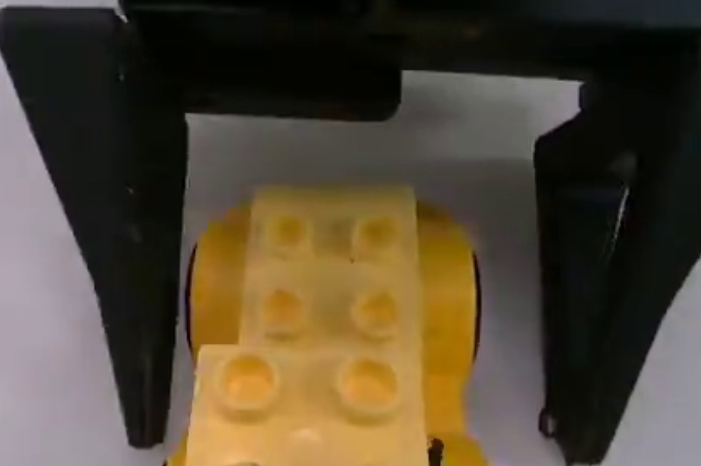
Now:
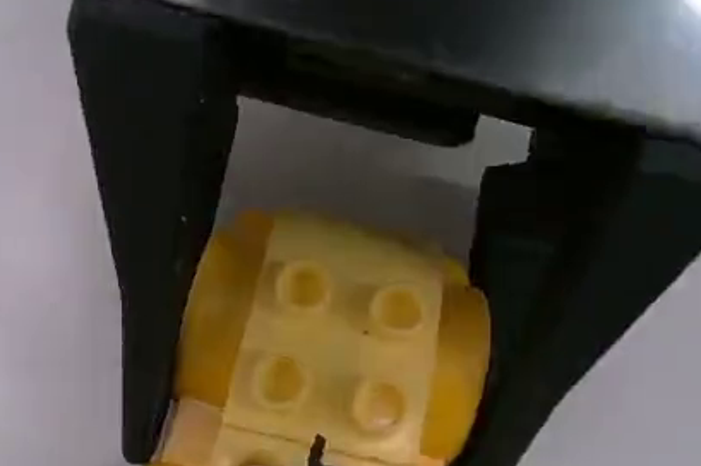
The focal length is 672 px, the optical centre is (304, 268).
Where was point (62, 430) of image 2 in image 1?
[105, 416]
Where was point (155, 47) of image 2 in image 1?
moved
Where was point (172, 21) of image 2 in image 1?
moved
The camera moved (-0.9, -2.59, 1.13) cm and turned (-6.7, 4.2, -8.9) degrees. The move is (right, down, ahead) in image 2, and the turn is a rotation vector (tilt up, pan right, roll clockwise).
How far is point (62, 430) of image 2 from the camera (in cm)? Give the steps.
In image 1: (105, 416)
Lens distortion: small
With the camera's turn undone = (105, 416) rotated by (6.7, -4.2, 8.9) degrees = (39, 302)
Parallax in y = 302 − 430 = -128 px
Pixels from centre = 302 − 268 = 34 px
Depth = (focal length × move down − pixels from centre × move ahead) / parallax = (672 × (-2.59) − 34 × 1.13) / (-128) = (-1740.48 − 38.42) / (-128) = -1778.9 / (-128) = 13.9 cm
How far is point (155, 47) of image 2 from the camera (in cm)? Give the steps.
In image 1: it moved, so can't triangulate
Depth by eye ≈ 8.6 cm
